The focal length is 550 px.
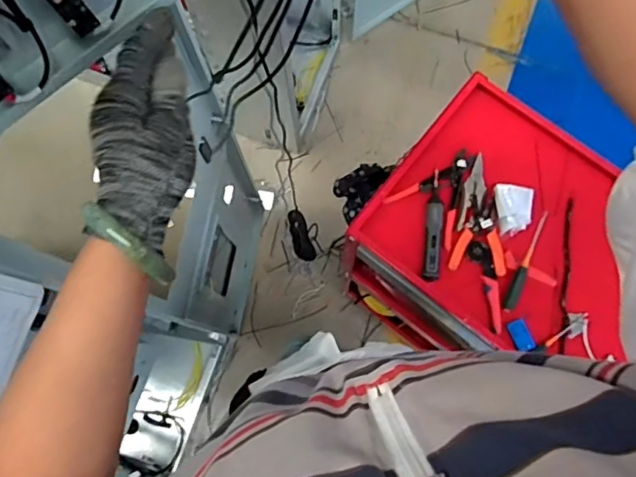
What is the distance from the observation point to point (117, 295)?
32.6 centimetres

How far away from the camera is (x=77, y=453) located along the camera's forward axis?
12.13 inches

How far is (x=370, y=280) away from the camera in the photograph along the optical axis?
1338mm

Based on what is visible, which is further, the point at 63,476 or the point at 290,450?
the point at 63,476

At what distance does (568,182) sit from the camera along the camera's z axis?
3.367 ft

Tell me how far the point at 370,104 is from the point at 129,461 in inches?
56.95

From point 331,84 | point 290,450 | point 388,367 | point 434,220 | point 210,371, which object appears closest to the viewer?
point 290,450

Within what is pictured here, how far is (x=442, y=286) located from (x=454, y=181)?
0.207m

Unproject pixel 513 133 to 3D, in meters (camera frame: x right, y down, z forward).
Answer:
(0.379, -0.204, 1.061)

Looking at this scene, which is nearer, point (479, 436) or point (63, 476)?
point (479, 436)

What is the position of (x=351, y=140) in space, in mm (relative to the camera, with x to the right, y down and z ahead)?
(124, -360, 2011)

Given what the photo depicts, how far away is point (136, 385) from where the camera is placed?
3.436 feet

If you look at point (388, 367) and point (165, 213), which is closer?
point (388, 367)

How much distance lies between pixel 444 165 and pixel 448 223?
112 mm

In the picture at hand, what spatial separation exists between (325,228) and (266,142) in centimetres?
37.2

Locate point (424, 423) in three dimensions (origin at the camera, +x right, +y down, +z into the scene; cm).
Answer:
(5.3, 9.1, 27.0)

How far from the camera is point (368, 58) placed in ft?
6.459

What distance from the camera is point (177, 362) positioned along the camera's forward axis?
1750 millimetres

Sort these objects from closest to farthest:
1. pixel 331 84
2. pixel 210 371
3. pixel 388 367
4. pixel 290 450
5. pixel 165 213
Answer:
pixel 290 450, pixel 388 367, pixel 165 213, pixel 210 371, pixel 331 84

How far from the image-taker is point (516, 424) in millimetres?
253

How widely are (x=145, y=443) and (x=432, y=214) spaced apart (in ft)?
4.123

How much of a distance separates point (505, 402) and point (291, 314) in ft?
5.354

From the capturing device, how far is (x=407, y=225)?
1024 mm
